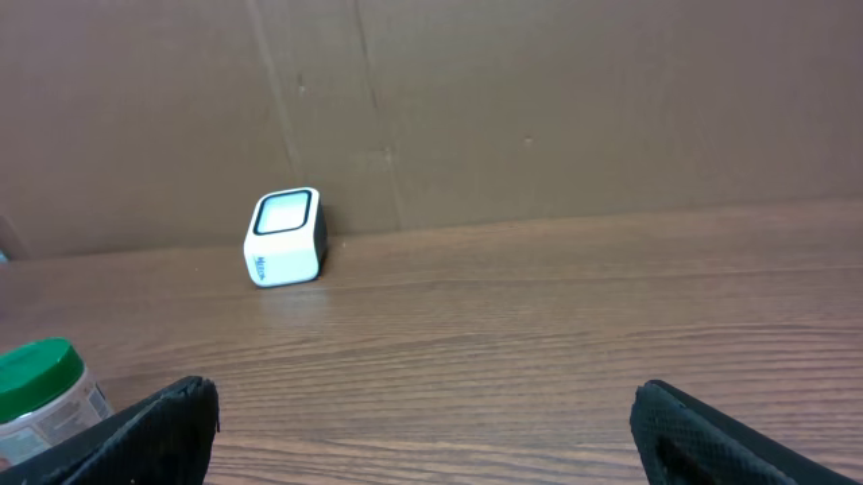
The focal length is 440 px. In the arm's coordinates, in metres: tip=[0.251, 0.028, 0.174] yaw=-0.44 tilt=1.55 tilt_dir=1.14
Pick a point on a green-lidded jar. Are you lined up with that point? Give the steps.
Green-lidded jar: at (55, 404)
Spot straight below the gripper: below the picture
Gap right in the picture ≈ -0.298 m
Gap up in the picture ≈ 0.161 m
Picture right, in the arm's axes = (cos(yaw), sin(yaw)) = (cos(-0.44), sin(-0.44)) = (0.905, -0.426)
Picture up, in the arm's axes = (-sin(yaw), cos(yaw)) = (0.426, 0.905)
Move = gap right * picture right + gap up * picture up = -0.298 * (0.905, -0.426) + 0.161 * (0.426, 0.905) = (-0.201, 0.273) m
Goal = tip + move = (0.251, 0.028) + (-0.201, 0.273) = (0.050, 0.301) m
Distance to move = sqrt((-0.201)^2 + 0.273^2) = 0.339 m
Lined up (within 0.02 m)? 0.339 >= 0.02, so no
